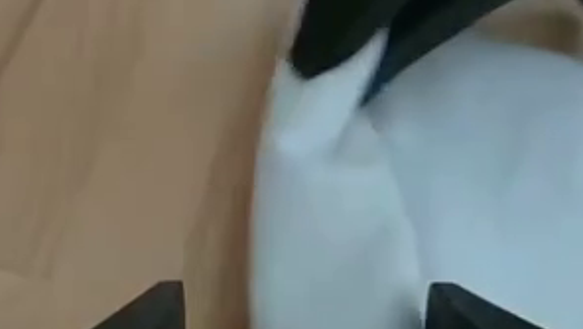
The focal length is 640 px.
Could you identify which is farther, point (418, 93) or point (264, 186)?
point (418, 93)

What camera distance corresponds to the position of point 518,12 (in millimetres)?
206

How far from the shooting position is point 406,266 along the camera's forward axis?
0.440ft

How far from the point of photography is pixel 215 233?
13.4cm

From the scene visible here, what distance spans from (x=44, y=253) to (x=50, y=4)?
0.196 ft

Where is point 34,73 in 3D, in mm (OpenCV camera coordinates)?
(-55, -19, 135)

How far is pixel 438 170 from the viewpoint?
0.531ft

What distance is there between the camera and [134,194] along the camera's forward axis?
0.13 m

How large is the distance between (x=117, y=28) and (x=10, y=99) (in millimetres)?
31

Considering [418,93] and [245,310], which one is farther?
[418,93]

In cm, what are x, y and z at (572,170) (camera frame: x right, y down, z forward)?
(7.6, 0.2, 17.8)

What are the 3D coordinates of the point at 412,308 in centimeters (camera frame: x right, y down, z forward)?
(2.4, 2.9, 12.8)

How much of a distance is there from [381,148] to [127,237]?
0.06 m

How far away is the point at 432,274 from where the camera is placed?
0.15 m

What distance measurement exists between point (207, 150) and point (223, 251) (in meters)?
0.02

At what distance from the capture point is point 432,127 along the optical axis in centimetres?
16.8

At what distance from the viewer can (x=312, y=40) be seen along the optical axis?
155 mm

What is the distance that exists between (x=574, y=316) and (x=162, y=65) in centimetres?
11.5

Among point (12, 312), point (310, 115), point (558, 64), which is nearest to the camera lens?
point (12, 312)

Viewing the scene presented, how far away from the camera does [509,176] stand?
0.17 meters

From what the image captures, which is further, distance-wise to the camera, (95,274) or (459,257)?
(459,257)

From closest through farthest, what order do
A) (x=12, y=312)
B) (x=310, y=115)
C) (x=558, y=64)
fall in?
(x=12, y=312) → (x=310, y=115) → (x=558, y=64)

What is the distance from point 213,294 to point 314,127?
0.04 m
